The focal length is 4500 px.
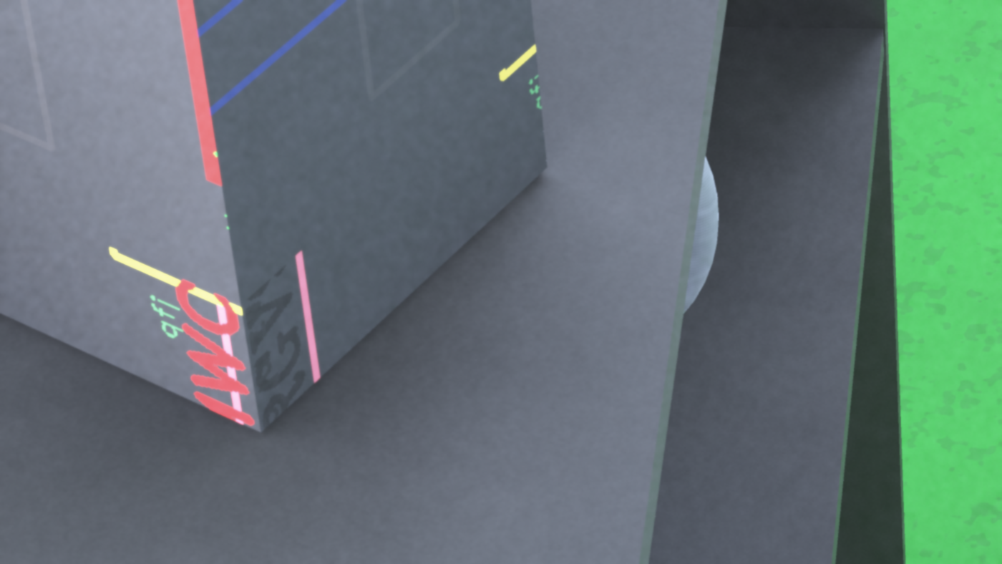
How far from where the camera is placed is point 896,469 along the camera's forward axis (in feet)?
3.604

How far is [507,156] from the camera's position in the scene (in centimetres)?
60.7

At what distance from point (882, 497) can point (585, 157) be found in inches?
19.60

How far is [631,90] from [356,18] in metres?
0.074

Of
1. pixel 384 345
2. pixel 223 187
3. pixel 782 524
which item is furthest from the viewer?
pixel 782 524

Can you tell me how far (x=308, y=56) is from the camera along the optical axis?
1.836ft

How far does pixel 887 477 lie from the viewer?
3.611 feet

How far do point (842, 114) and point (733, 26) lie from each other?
0.041m

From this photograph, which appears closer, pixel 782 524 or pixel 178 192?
pixel 178 192

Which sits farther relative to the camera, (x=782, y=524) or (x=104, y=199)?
(x=782, y=524)

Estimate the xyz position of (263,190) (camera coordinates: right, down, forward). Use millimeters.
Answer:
(-30, -11, 562)

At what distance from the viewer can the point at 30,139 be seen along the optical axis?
0.574m

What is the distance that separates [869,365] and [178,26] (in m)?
0.554

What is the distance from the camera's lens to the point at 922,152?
4.431 feet

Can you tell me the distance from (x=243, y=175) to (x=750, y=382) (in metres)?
0.378

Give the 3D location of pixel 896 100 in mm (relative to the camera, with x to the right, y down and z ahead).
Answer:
(120, -55, 1370)

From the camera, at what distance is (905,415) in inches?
49.72

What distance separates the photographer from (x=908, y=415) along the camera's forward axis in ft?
4.143

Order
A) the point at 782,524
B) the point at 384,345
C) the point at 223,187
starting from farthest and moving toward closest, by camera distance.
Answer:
the point at 782,524, the point at 384,345, the point at 223,187

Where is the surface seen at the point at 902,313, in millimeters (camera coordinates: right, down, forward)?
(115, 9, 1296)

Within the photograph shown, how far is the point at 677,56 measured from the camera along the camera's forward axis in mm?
635

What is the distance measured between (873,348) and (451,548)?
520 mm

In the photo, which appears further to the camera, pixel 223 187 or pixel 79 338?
pixel 79 338
